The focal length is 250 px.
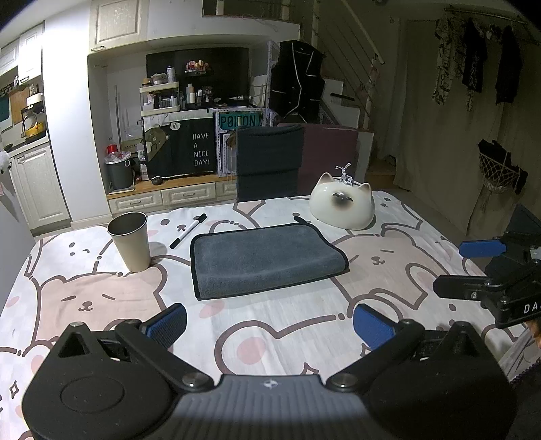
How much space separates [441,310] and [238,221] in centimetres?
52.0

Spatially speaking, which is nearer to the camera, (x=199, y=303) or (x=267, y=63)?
(x=199, y=303)

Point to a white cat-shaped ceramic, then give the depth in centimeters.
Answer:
(341, 204), 60.3 centimeters

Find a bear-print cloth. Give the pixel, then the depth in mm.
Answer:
[101, 298], 405 mm

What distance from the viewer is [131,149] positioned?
2.009m

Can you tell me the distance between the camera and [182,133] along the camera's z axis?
73.64 inches

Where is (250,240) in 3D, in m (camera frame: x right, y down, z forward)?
(-0.042, -0.014, 0.564)

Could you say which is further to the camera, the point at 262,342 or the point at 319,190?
the point at 319,190

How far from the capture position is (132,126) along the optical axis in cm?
197.9

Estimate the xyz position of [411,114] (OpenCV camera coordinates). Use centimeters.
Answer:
(167.9, -156.5, 235.3)

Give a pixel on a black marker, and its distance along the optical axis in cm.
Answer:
[188,230], 59.5 cm

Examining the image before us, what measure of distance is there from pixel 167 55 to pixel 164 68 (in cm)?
14.0

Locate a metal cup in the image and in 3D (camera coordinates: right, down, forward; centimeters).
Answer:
(130, 240), at (-25.8, -1.2, 41.8)

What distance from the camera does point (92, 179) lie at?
1711mm

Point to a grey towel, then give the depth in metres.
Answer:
[263, 259], 0.512 metres

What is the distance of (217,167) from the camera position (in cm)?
214.1

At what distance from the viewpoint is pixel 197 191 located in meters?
2.134

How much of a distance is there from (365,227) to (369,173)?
7.572 feet

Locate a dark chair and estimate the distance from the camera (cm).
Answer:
(268,160), 128.5 cm

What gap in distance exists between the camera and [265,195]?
141.0cm

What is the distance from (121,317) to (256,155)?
106.3 centimetres

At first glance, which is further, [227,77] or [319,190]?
[227,77]

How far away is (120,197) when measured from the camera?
1.909 metres
